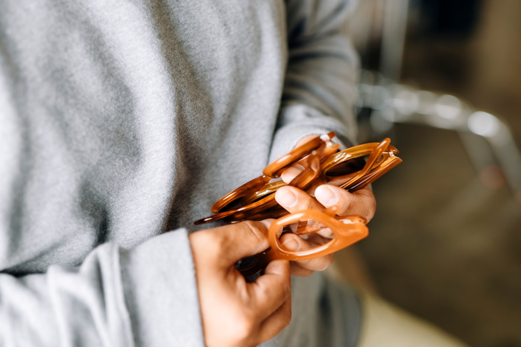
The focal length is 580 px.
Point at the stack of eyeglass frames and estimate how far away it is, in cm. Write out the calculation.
Position in the image: (311, 177)
Opposite edges: (197, 223), (395, 149)
Apparent span = √((395 - 197)² + (223 - 149)²) = 211 px
Actual span ≈ 14.5 cm
Depth = focal length · actual span / apparent span = 580 · 14.5 / 211 = 39.9 cm
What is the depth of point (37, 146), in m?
0.360
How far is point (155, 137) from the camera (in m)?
0.401
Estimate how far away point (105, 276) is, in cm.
35.3
